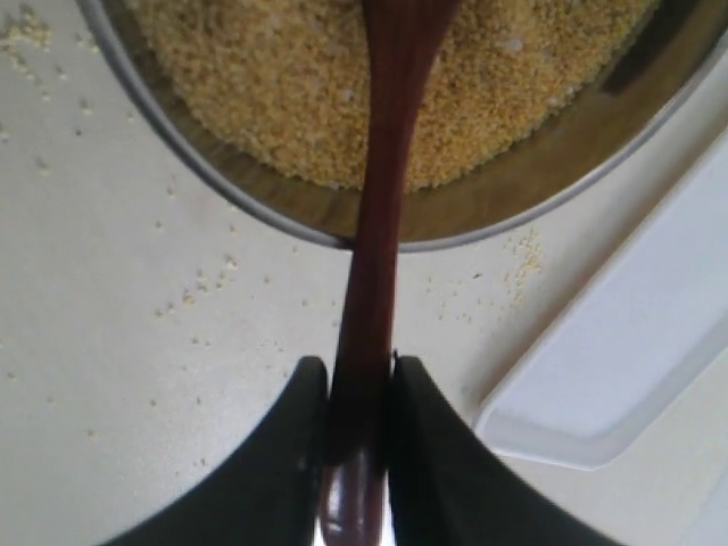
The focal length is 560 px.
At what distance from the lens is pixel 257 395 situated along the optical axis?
219mm

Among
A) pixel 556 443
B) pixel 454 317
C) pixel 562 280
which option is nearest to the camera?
pixel 454 317

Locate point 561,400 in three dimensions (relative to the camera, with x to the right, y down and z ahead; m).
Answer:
(0.120, 0.091, 0.338)

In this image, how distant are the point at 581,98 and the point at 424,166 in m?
0.042

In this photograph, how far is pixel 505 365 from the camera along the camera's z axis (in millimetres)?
289

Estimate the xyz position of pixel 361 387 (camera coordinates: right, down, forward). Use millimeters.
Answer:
(0, 25, 103)

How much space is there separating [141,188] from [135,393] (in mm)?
78

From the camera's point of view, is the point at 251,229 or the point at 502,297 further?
the point at 502,297

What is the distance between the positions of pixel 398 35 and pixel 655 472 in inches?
21.14

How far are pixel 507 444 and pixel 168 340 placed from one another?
0.214m

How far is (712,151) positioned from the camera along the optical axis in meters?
0.253

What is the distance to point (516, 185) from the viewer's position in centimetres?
13.1

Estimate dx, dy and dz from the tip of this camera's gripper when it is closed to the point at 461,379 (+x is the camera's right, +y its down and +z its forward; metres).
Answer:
(0.050, 0.033, 0.159)

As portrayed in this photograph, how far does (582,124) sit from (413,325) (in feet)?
0.414

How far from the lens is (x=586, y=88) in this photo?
13.4 cm

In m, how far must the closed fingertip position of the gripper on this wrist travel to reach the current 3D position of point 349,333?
0.022

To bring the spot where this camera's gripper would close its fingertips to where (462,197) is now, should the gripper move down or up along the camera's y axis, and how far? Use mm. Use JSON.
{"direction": "up", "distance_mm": 44}

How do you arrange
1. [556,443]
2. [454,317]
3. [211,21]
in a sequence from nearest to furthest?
[211,21]
[454,317]
[556,443]

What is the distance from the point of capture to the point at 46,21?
123mm

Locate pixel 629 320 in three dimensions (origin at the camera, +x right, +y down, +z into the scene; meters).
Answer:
(0.152, 0.040, 0.320)

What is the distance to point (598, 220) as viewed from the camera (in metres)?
0.256

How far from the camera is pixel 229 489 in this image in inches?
2.77

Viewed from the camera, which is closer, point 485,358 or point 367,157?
point 367,157

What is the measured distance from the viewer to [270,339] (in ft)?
0.675

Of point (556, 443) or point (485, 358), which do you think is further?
point (556, 443)

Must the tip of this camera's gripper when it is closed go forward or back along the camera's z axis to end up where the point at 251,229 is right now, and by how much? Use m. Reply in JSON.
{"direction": "forward", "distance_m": 0.056}

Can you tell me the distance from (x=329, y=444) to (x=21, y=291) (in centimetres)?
10.4
